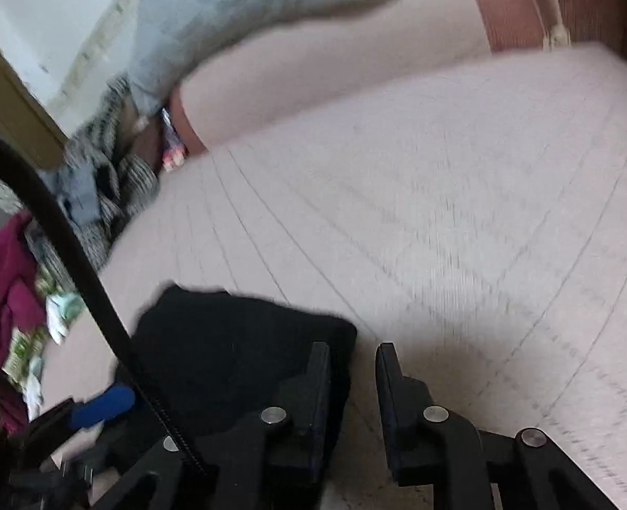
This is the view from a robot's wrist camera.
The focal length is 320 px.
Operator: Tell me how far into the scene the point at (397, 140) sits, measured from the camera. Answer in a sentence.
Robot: Judging by eye, the point at (397, 140) is 31.4 cm from the camera.
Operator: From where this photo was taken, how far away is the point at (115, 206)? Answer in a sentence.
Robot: The camera sees the point at (115, 206) at a depth of 60.4 cm.
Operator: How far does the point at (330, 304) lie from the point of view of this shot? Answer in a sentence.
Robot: The camera sees the point at (330, 304) at a depth of 22.3 cm.
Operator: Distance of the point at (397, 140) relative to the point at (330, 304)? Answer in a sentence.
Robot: The segment joining the point at (330, 304) and the point at (397, 140) has a length of 19.6 cm.
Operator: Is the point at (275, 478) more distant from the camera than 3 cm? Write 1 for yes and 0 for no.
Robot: 1
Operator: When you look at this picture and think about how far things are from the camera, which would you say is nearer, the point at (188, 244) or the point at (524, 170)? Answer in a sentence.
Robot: In the comparison between the point at (188, 244) and the point at (524, 170), the closer to the camera is the point at (524, 170).
